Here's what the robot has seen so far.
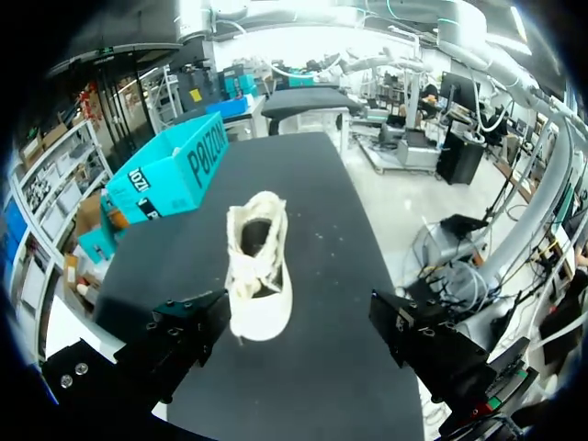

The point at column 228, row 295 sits 10 centimeters from the camera.
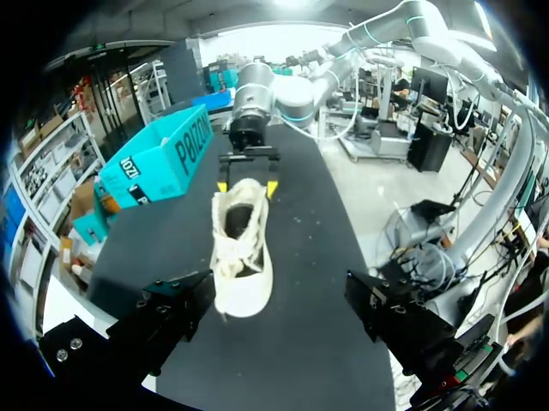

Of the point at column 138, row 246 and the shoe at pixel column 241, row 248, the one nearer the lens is the shoe at pixel column 241, row 248.
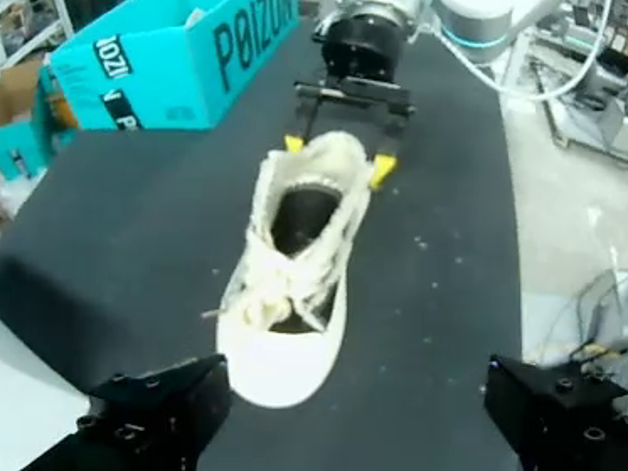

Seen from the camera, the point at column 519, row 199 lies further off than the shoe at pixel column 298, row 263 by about 106 centimeters.
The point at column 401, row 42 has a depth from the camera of 32 centimeters.
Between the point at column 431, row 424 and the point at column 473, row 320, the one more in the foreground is the point at column 431, row 424.
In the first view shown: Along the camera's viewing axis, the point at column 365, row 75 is 295 centimeters out.
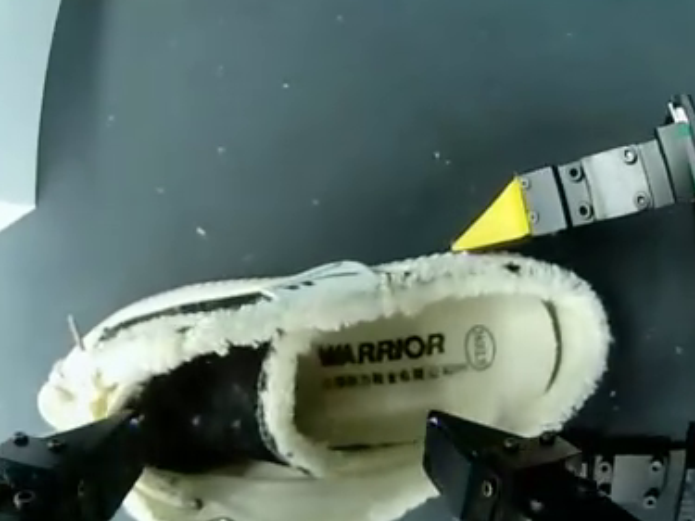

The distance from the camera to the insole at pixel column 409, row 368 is 15 centimeters.
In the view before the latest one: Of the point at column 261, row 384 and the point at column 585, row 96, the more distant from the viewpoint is the point at column 585, row 96.
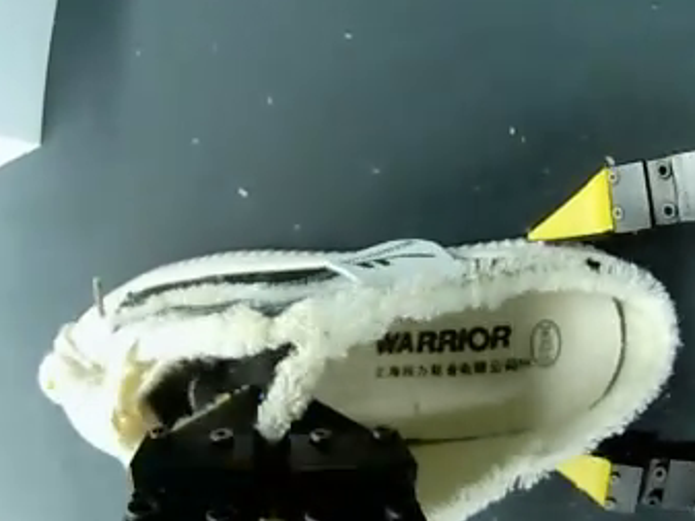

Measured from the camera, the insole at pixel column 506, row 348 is 15 centimeters away.
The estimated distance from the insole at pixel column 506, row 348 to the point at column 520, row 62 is 12 centimeters.
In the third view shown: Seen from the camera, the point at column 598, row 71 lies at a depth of 146 centimeters.
